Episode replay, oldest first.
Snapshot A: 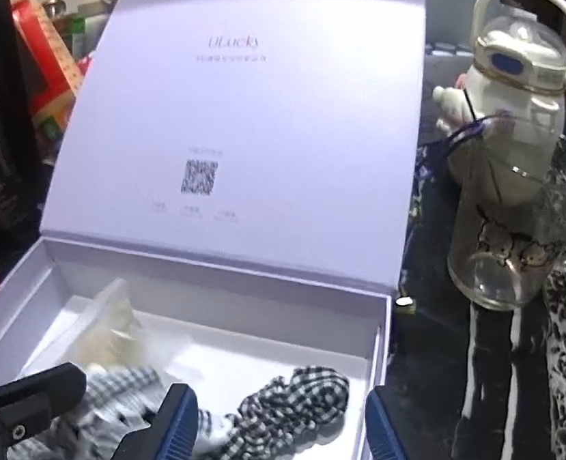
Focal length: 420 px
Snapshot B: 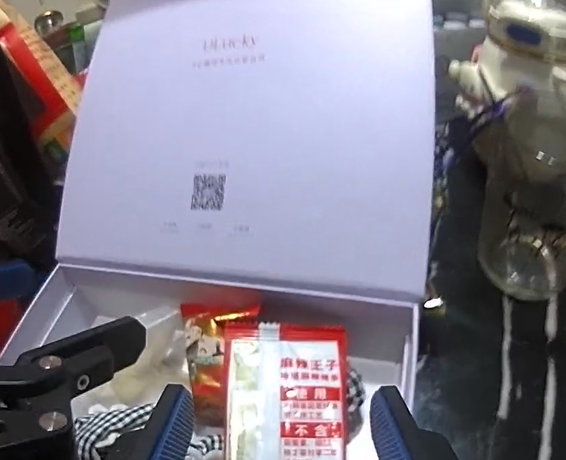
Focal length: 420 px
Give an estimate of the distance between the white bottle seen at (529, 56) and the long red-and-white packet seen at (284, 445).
approx 0.29 metres
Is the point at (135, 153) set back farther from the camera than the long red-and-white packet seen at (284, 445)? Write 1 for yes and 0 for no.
1
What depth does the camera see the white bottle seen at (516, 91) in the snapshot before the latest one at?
The camera is 0.27 metres from the white bottle seen at (516, 91) in the snapshot before the latest one.
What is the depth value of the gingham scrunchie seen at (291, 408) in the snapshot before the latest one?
About 0.18 metres.
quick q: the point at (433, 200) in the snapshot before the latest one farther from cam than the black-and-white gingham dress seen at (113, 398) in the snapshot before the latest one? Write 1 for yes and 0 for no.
1
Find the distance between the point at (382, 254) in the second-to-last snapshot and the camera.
Close to 0.20 metres.
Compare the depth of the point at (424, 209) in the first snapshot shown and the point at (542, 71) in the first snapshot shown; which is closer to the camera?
Should be the point at (542, 71) in the first snapshot shown.
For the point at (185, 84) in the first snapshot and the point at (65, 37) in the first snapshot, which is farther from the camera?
The more distant is the point at (65, 37) in the first snapshot.
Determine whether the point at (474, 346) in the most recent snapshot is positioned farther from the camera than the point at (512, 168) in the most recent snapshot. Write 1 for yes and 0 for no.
1
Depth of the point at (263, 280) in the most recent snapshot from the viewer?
Close to 0.20 metres.
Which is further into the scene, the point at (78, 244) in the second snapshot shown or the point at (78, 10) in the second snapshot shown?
I think the point at (78, 10) in the second snapshot shown.
